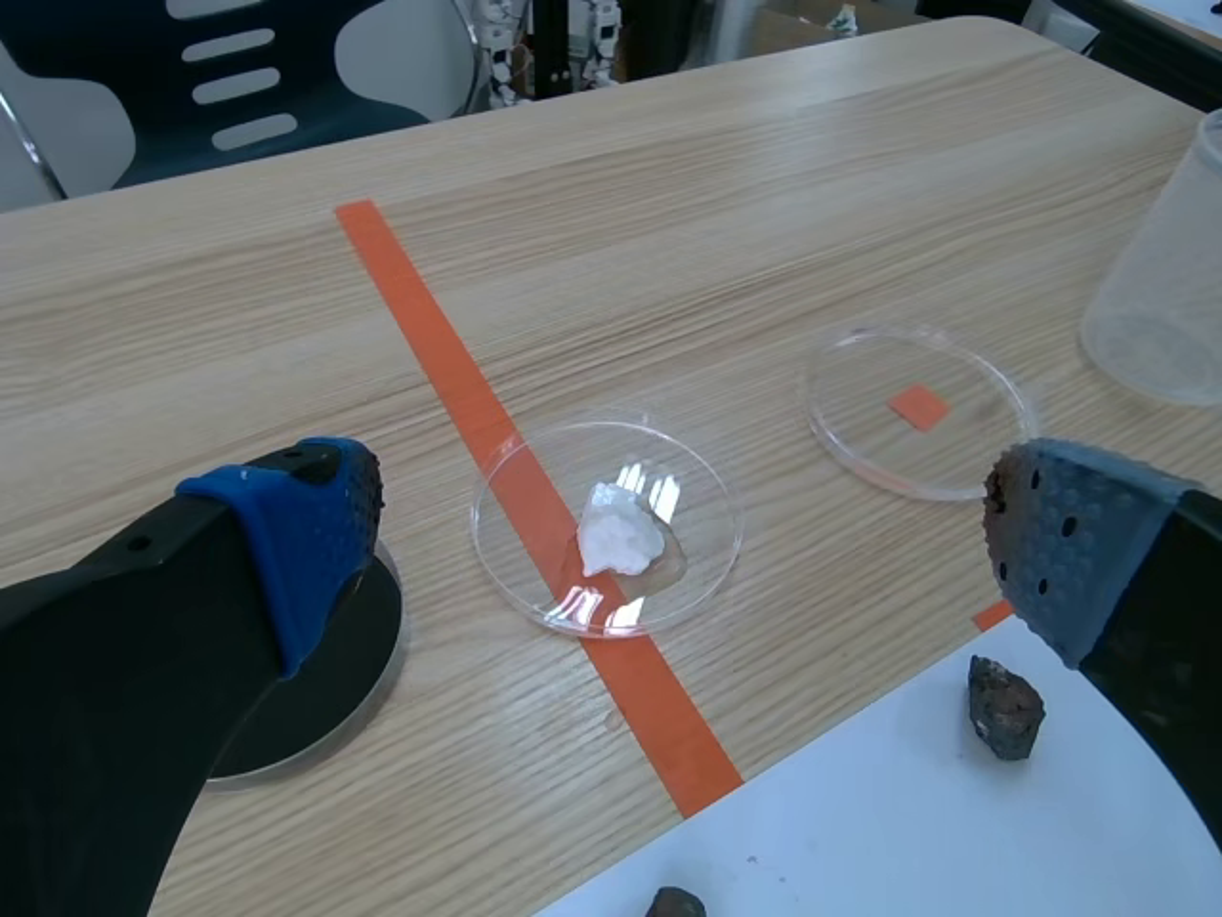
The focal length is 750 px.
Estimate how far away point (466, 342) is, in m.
0.314
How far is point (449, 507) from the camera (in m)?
0.260
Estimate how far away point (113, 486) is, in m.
0.257
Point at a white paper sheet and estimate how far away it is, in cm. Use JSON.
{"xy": [892, 816], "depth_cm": 20.3}
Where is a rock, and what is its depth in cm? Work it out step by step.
Location: (1003, 705)
Edges: (1006, 669), (1006, 759)
Span in the image = 759 - 669 = 90 px
True span ≈ 2.5 cm
Depth = focal length · true span / span in the image = 750 · 2.5 / 90 = 20.8 cm
